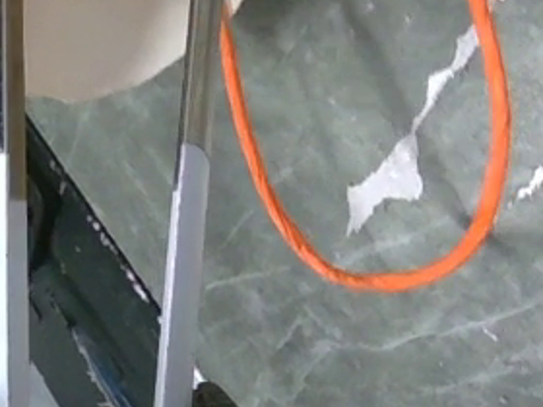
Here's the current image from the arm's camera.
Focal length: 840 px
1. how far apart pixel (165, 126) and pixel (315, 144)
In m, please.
0.081
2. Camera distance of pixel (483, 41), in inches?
8.8
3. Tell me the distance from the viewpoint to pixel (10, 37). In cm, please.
12.5
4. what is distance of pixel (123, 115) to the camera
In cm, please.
35.1
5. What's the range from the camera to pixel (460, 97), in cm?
23.2
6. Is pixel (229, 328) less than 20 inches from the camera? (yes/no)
yes
